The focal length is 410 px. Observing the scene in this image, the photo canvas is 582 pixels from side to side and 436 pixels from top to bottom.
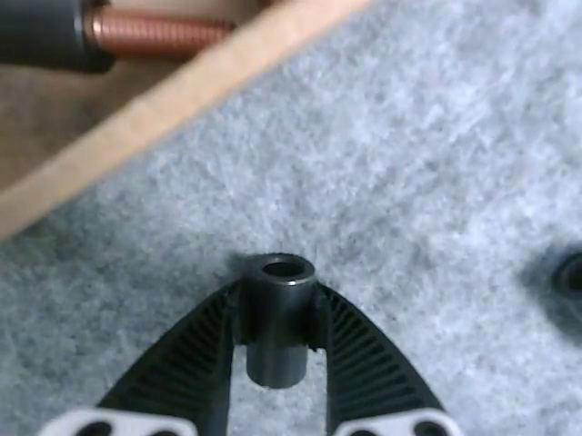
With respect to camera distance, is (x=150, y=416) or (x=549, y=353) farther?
(x=549, y=353)

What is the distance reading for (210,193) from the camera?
0.365ft

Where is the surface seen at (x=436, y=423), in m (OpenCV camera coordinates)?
(0.024, 0.037, 0.074)

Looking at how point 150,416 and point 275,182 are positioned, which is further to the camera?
point 275,182

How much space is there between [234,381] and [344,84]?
99 millimetres

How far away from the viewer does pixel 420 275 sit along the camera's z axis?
0.12 meters

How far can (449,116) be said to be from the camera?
101mm

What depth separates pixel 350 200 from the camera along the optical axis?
0.11 metres

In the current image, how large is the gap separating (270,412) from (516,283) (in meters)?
0.09

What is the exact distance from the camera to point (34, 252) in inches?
4.71

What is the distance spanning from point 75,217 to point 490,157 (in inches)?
4.44

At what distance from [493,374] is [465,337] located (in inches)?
0.71

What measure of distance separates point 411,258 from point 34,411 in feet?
0.46

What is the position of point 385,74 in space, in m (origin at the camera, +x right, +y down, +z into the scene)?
(0.020, -0.034, 0.098)

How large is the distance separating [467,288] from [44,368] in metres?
0.14

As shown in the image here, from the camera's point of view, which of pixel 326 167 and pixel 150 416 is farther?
pixel 326 167

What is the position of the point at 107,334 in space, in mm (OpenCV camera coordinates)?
(-61, 37, 130)

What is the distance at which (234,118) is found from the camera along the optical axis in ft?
0.34

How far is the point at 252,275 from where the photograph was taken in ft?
0.35

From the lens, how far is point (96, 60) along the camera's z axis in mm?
87

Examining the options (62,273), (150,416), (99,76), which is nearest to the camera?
(150,416)

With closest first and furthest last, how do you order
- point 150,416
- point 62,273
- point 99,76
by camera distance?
point 150,416 < point 99,76 < point 62,273

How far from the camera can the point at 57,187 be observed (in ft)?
0.18
